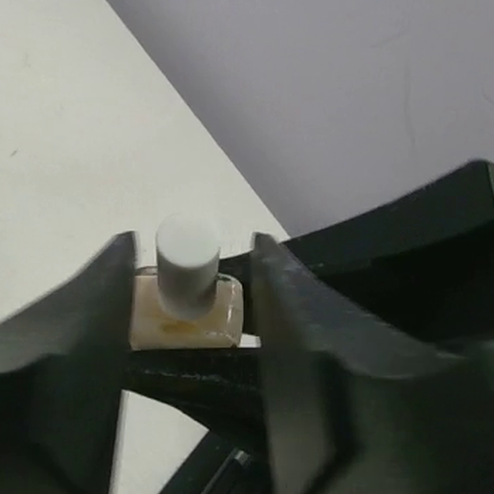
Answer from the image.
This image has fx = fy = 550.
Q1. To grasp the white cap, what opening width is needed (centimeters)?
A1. 1.5 centimeters

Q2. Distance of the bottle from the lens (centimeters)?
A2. 14.4 centimeters

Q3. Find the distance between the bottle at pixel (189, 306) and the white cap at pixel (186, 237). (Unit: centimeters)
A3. 2.4 centimeters

